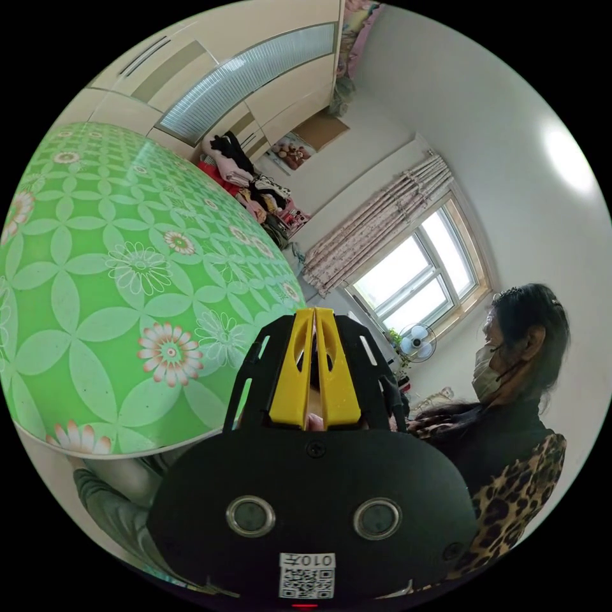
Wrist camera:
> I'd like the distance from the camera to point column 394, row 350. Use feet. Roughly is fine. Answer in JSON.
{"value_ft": 8}
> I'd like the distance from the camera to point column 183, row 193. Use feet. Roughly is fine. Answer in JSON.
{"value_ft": 1}
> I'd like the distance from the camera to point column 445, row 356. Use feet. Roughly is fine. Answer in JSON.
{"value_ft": 7}
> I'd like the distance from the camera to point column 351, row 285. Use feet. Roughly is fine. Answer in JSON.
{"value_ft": 8}
